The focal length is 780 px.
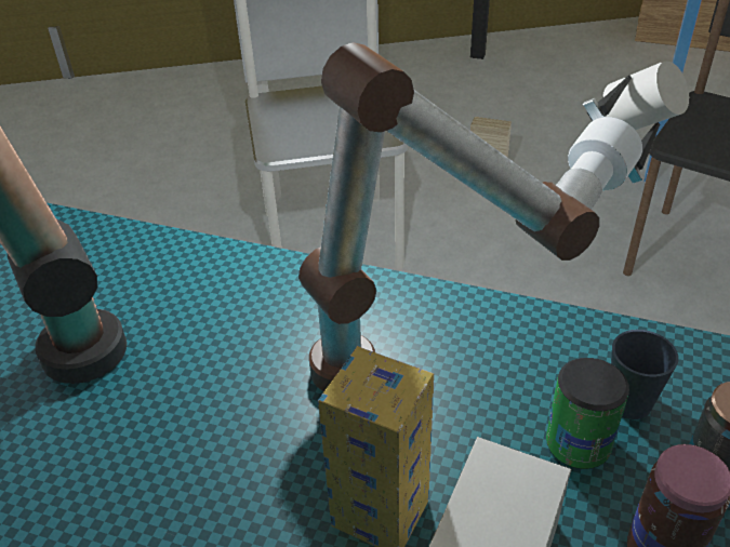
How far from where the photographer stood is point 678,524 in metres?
0.70

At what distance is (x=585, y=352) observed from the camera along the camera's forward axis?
997mm

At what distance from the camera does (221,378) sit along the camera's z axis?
3.227ft

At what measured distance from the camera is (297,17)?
7.527 ft

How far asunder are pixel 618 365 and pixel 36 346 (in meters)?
0.71

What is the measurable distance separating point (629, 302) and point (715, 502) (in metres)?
1.74

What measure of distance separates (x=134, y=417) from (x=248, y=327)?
192mm

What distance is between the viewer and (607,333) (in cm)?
102.2

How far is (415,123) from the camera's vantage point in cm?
75.5

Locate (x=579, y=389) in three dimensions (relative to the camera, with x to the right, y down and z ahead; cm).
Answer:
(22.5, 12.2, 81.1)

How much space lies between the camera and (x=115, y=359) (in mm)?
995

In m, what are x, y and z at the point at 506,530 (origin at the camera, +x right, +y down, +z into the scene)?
(0.129, 0.233, 0.704)

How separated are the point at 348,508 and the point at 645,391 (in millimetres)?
360

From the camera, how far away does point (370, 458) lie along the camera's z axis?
704mm

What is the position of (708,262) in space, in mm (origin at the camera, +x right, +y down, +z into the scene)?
(1102, -37, 2469)

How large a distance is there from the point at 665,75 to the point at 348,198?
1.533 ft

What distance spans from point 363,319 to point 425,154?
0.34m

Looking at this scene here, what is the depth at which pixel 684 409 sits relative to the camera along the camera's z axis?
92.4cm
